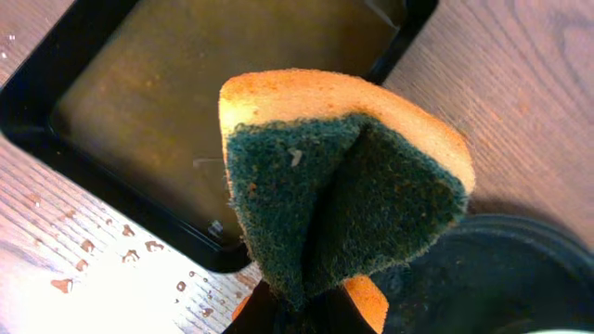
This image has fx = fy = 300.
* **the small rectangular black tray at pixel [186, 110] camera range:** 23.0 cm.
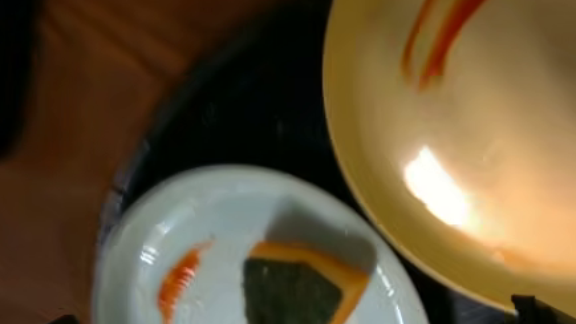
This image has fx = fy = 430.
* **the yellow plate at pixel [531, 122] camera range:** 16.2 cm.
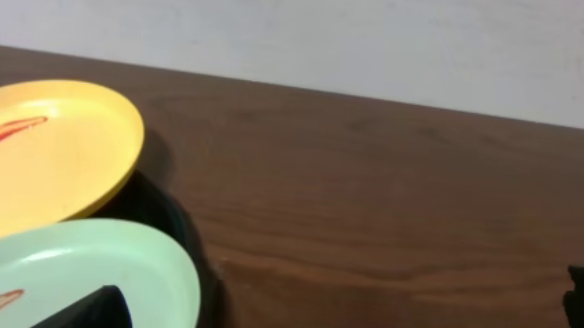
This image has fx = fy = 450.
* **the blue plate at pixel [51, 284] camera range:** 29.2 cm.
